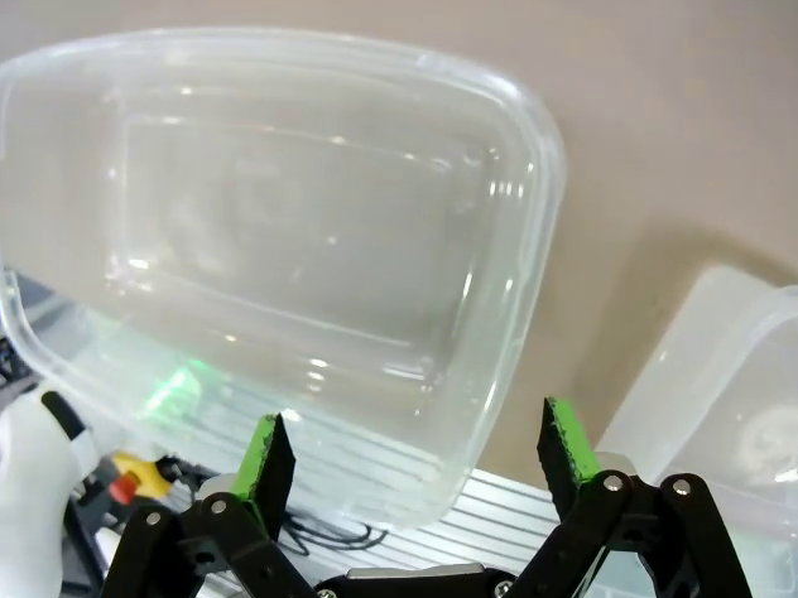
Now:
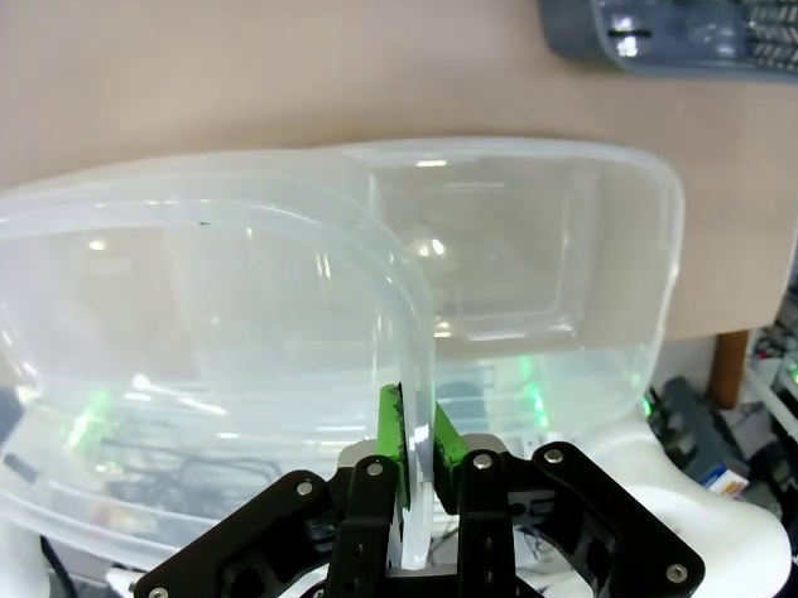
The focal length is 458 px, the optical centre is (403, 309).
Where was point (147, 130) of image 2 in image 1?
[629, 115]
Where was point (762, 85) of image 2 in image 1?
out of view
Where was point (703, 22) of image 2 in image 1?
out of view
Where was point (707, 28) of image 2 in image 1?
out of view
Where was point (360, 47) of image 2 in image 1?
out of view
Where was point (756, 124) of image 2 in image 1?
out of view
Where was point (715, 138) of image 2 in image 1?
out of view
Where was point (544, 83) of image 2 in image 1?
out of view
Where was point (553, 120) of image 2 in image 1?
out of view
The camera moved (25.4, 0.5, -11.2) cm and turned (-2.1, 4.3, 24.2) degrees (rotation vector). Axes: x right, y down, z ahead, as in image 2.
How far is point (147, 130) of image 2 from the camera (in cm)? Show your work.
Match in image 1: (629, 115)
Lens distortion: too large to triangulate
Depth by eye ≈ 31.0 cm
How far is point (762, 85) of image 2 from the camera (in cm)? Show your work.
Match in image 1: out of view, so can't triangulate
Depth by eye ≈ 28.7 cm
